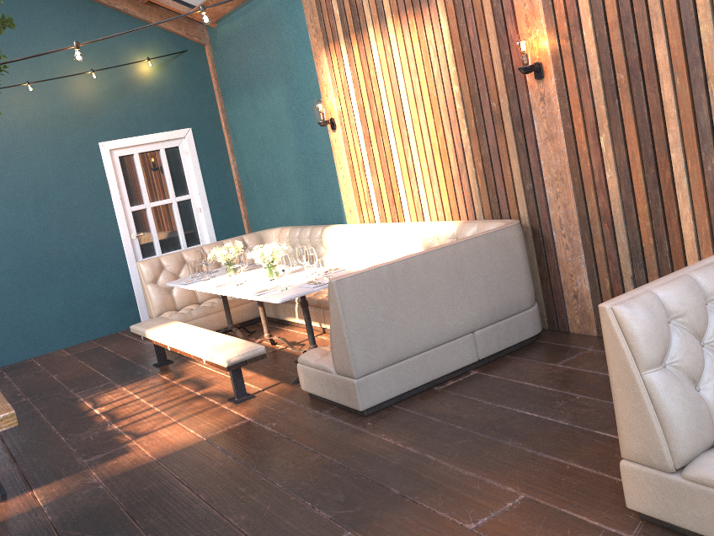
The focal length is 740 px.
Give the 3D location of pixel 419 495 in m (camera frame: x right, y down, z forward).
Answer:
(0.28, 1.03, 3.42)

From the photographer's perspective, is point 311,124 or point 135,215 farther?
point 135,215

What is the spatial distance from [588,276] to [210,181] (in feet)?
18.7

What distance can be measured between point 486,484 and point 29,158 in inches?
269

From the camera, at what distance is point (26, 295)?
8366mm

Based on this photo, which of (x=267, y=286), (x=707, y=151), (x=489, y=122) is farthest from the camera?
(x=267, y=286)

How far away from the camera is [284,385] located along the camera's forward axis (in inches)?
216

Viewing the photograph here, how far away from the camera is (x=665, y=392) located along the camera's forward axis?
2.61 metres

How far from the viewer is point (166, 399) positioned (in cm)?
575

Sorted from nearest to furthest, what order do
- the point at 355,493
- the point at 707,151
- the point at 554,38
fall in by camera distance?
the point at 355,493 < the point at 707,151 < the point at 554,38

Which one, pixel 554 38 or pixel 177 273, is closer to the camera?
pixel 554 38

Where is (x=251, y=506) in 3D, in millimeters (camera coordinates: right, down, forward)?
(-509, 1146, 3679)

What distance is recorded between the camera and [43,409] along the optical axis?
6.21 meters

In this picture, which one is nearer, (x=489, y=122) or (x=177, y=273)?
(x=489, y=122)

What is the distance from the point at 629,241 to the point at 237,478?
2.76m

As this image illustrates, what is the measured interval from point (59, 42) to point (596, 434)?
7.40 meters

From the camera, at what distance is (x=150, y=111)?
9.00 metres

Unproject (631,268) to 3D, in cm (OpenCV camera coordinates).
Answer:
(175, 0, 470)

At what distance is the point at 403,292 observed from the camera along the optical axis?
15.1ft

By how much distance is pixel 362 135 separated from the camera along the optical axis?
685 centimetres

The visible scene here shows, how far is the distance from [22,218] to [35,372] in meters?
1.78

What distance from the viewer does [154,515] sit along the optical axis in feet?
12.5

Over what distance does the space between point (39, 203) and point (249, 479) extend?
18.5 ft
